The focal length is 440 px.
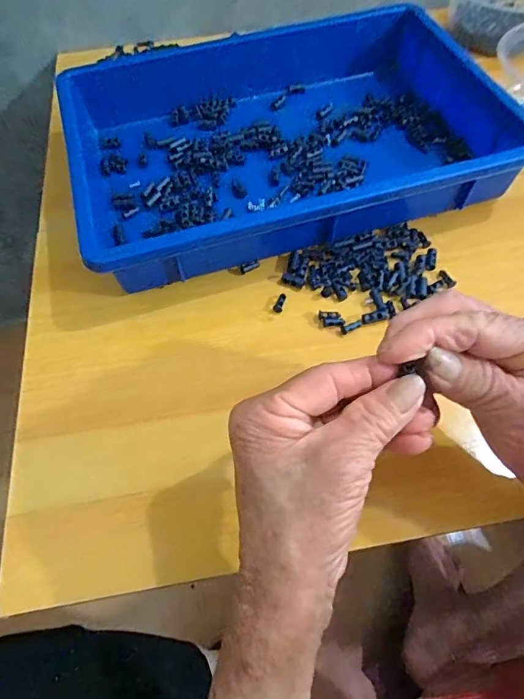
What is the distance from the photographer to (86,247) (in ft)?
1.001

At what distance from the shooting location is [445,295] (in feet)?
0.734

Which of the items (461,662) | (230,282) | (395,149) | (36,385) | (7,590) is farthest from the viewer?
(461,662)

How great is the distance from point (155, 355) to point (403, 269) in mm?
206

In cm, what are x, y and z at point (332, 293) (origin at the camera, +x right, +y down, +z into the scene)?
(5.6, -4.4, 34.9)

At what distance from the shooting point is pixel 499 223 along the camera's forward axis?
0.388 metres

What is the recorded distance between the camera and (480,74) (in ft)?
1.288

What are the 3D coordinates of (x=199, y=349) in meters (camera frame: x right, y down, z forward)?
(-0.047, 0.000, 0.328)

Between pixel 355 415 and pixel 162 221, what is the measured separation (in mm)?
265

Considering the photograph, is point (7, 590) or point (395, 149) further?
point (395, 149)

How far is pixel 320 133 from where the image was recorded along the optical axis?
0.434 meters

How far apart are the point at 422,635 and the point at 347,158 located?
585 millimetres

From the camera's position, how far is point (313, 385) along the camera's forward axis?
0.205m

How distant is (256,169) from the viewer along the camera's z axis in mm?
411

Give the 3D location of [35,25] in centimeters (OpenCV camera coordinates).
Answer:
(-26.4, -37.8, 51.4)

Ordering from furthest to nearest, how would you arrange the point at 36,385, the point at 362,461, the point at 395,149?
the point at 395,149, the point at 36,385, the point at 362,461

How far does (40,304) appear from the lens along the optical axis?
35.6 cm

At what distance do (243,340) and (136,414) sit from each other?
0.306 ft

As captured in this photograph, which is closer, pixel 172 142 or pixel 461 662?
pixel 172 142

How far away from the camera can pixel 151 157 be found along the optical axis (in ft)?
1.395

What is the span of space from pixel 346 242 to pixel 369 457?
8.96 inches

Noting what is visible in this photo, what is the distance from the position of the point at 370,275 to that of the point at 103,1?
459 millimetres

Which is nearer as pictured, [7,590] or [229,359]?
[7,590]
